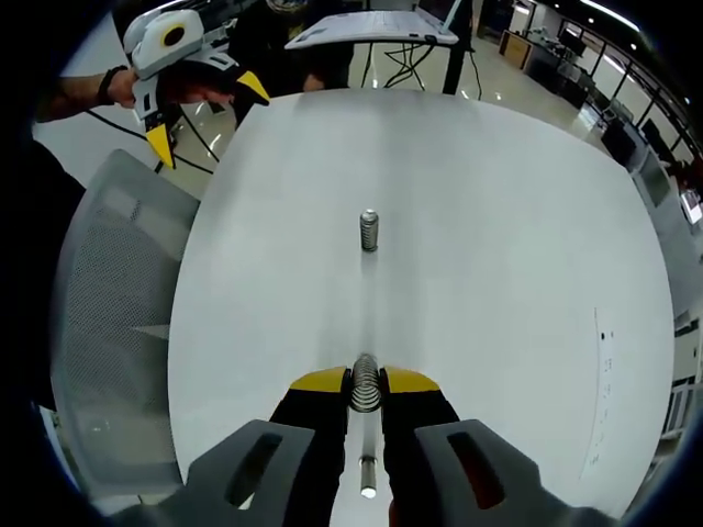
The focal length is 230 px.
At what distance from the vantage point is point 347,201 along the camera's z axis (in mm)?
260

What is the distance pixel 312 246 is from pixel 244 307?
0.098 metres

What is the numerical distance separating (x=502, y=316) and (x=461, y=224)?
0.113 meters

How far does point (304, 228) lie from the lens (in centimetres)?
24.9

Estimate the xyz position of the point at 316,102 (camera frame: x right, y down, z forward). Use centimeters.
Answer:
(-8.2, -31.0, 34.9)

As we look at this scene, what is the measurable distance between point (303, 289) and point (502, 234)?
0.237 metres

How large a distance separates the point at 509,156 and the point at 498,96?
2.596m

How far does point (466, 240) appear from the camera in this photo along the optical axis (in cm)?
23.9

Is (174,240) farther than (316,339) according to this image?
Yes

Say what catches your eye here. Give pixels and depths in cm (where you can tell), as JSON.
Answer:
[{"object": "spring", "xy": [365, 395], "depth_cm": 9.8}, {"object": "bare pin", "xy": [369, 477]}]

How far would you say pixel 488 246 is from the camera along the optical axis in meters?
0.237

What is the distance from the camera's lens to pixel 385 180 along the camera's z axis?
27.1cm

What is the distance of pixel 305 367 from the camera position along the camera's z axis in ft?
0.650

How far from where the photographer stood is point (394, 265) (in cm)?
23.2

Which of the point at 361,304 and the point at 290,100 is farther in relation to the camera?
the point at 290,100

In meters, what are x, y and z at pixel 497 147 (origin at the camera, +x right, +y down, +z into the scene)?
(0.226, -0.201, 0.300)

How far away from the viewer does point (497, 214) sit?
252mm
